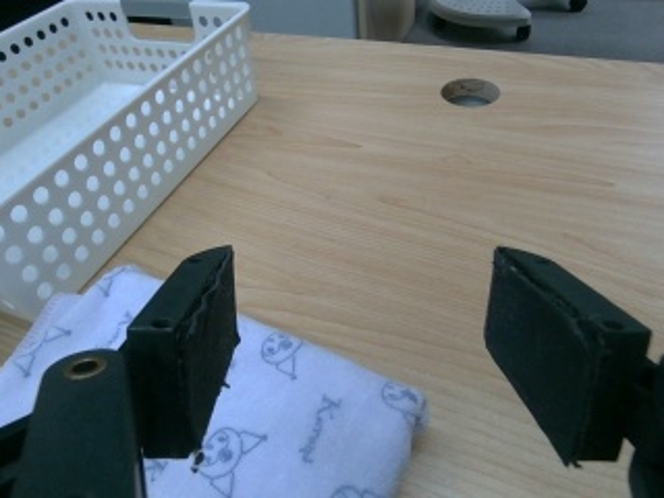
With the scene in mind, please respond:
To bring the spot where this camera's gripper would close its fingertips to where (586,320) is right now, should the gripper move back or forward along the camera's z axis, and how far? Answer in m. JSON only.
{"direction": "back", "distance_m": 0.043}

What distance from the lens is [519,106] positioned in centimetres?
37.0

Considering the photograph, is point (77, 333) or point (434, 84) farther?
point (434, 84)

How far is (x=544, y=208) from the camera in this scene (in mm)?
288

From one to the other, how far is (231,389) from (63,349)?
0.292 feet

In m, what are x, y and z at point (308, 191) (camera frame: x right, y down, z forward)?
(-0.017, -0.041, 0.321)

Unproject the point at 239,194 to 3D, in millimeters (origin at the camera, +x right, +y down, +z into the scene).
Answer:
(-67, -40, 327)

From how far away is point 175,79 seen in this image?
0.301 meters

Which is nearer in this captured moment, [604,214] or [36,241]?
[36,241]

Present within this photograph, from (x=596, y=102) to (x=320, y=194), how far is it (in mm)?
238

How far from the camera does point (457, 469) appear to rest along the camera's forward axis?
188 mm

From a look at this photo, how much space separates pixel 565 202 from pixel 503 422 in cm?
15.7

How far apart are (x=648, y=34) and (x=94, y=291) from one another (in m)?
2.024

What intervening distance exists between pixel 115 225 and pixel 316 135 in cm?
17.0

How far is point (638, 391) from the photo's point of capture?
6.7 cm

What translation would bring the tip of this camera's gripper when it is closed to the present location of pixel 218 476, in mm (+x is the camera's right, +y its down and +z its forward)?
(-50, 81, 59)

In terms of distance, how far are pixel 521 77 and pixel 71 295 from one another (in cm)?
39.1

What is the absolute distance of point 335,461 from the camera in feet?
0.534

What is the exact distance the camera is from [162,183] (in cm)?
31.8

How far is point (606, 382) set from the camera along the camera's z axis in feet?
0.221

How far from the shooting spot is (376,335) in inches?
9.31

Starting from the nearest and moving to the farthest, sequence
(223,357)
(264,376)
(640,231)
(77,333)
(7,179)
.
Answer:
(223,357), (264,376), (77,333), (640,231), (7,179)

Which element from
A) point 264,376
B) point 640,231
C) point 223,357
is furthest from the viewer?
point 640,231

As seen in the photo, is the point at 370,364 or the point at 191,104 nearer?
the point at 370,364

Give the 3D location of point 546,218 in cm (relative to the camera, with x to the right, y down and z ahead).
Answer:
(13.3, -1.9, 28.1)

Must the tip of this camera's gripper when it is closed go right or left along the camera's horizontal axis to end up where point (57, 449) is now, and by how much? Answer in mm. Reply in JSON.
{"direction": "left", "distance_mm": 38}

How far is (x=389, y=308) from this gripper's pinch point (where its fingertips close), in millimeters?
139
